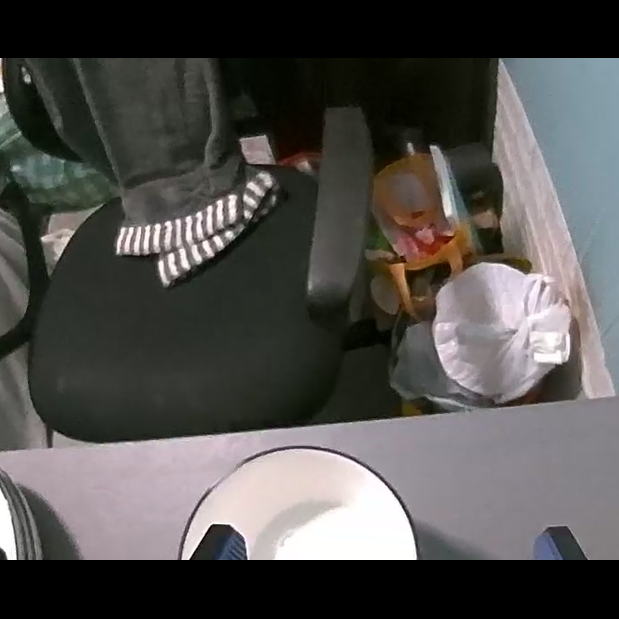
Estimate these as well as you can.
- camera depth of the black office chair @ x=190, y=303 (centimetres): 70
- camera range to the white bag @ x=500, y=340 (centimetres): 71
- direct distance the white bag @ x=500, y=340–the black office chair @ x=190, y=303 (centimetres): 41
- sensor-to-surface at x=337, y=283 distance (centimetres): 48
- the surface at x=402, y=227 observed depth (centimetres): 88
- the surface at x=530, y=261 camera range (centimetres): 93
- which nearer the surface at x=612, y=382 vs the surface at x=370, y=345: surface at x=612, y=382
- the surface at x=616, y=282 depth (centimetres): 55
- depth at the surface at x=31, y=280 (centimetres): 79
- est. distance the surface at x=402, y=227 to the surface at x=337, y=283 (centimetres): 44
